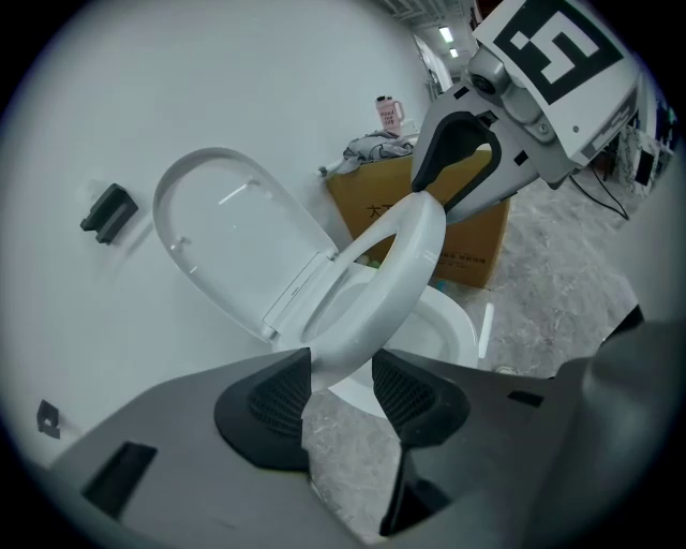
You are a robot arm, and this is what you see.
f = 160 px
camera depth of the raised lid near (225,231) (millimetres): 383
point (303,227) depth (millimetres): 527
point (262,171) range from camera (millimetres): 403
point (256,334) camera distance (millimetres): 429
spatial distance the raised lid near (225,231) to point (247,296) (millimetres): 197
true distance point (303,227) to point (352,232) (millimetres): 552
